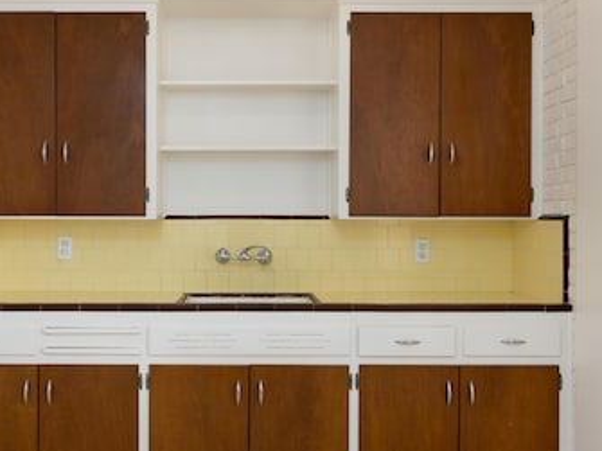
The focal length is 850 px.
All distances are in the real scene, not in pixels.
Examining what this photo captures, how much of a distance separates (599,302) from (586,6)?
1186mm

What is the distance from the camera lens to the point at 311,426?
364 centimetres

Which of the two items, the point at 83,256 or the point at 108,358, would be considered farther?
the point at 83,256

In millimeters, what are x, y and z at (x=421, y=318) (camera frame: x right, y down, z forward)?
(517, 402, 3681)

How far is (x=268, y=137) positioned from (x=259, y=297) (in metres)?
0.82

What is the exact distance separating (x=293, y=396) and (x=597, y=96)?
1.73 meters

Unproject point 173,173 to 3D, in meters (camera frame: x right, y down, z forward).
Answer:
(-0.65, -0.27, 4.33)

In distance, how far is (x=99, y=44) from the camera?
3.92m

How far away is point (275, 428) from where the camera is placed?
364 centimetres

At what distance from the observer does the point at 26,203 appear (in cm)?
391

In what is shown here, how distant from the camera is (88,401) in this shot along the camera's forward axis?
3.61 meters

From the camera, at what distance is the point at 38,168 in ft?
12.8

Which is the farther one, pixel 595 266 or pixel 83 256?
pixel 83 256

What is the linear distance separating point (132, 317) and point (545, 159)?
1991 millimetres

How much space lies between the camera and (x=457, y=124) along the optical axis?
397cm

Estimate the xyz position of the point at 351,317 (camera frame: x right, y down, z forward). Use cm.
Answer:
(22, 39, 367)

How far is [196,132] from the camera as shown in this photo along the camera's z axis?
434cm

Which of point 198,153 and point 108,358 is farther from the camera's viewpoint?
point 198,153

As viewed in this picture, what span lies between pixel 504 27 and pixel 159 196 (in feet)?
5.92

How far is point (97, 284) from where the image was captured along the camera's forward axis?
14.2 ft

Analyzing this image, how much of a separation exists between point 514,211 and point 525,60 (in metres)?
0.70
